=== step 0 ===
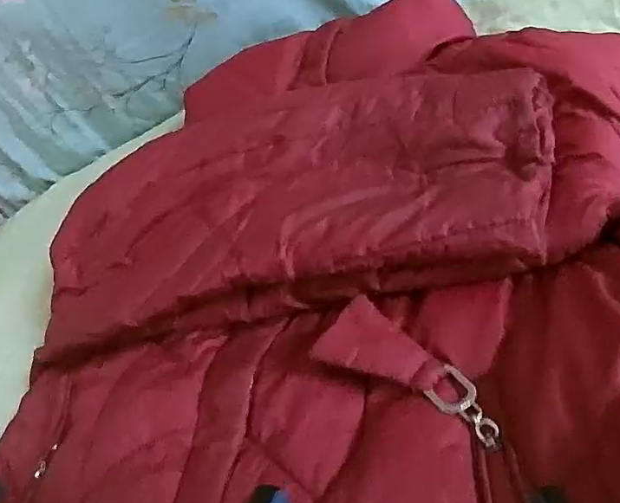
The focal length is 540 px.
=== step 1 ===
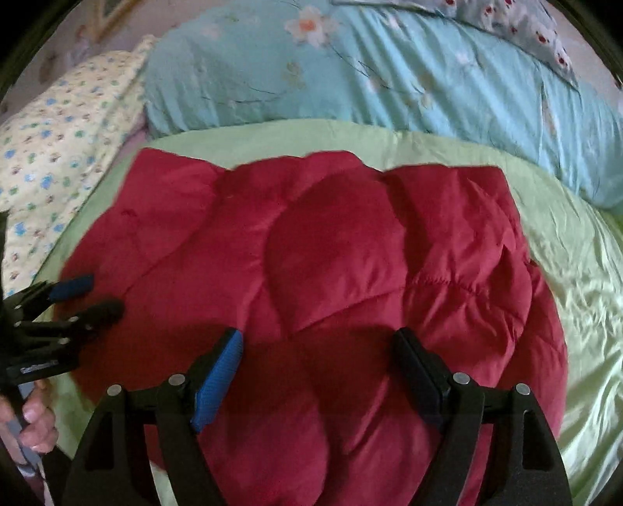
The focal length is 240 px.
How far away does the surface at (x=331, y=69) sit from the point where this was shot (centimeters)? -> 34.8 centimeters
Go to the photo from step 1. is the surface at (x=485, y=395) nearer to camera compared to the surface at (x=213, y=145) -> yes
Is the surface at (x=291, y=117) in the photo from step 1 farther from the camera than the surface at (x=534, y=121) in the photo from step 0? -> yes
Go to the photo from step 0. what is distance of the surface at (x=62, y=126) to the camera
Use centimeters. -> 67.6 centimeters
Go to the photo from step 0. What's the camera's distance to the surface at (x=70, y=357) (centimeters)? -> 35.8 centimeters
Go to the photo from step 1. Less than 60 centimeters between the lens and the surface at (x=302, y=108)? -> yes
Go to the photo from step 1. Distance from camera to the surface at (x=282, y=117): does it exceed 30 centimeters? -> yes
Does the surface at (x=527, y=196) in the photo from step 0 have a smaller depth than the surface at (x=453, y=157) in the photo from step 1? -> yes
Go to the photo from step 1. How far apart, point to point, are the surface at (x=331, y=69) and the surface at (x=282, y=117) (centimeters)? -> 16.0 centimeters
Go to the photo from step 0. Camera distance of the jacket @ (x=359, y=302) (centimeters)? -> 24.7 centimeters
